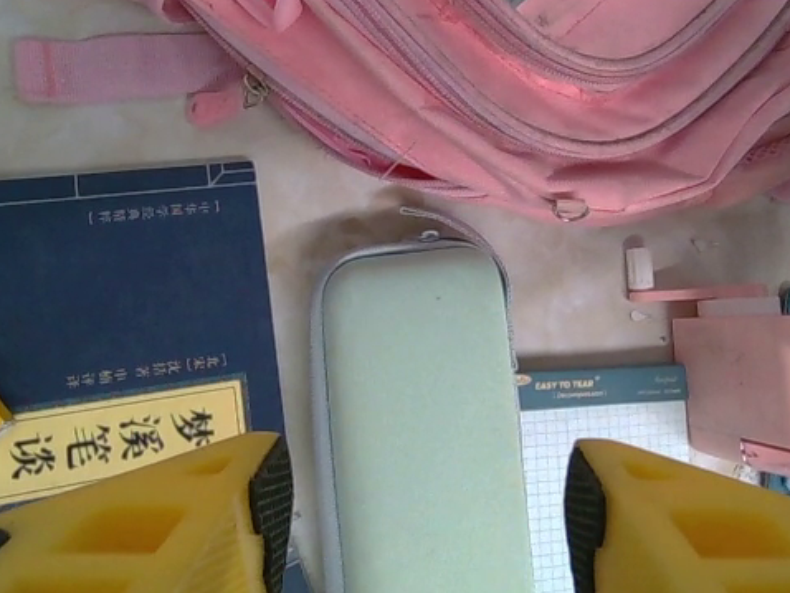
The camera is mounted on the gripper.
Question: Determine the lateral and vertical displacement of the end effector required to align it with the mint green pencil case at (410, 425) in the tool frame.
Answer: 0.6 cm left, 9.2 cm down

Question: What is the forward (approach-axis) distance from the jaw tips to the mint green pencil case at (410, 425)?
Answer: 10.9 cm

